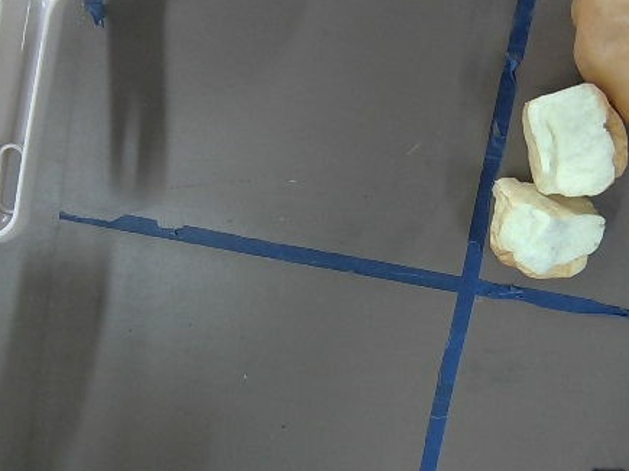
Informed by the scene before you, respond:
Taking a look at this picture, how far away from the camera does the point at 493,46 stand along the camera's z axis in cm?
37.9

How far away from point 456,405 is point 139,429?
199 mm

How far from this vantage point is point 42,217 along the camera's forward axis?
1.358 feet

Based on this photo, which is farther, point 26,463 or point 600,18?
point 26,463

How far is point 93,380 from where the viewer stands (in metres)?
0.425

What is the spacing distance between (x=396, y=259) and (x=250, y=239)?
88mm

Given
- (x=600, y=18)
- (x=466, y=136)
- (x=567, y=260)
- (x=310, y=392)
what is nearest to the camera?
(x=600, y=18)

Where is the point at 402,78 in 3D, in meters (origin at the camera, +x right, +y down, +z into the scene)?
(0.050, -0.090, 0.385)

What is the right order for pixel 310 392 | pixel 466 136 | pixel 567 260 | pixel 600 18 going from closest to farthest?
pixel 600 18 → pixel 567 260 → pixel 466 136 → pixel 310 392

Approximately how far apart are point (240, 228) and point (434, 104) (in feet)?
0.442

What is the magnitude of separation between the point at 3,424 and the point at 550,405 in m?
0.344

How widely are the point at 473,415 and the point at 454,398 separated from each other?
0.016 metres

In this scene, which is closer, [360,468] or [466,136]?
[466,136]

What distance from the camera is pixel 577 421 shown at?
15.87 inches

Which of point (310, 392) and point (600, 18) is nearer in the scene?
point (600, 18)

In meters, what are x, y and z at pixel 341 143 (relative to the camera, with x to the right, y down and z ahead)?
(0.016, -0.054, 0.393)

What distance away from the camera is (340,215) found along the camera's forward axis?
399 mm

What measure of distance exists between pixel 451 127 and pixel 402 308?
0.110 meters

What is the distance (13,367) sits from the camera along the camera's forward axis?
428mm

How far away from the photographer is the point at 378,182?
39.4 centimetres

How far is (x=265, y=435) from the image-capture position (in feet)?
1.380

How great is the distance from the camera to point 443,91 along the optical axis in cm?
38.4

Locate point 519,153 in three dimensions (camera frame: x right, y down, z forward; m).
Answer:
(0.118, -0.047, 0.385)
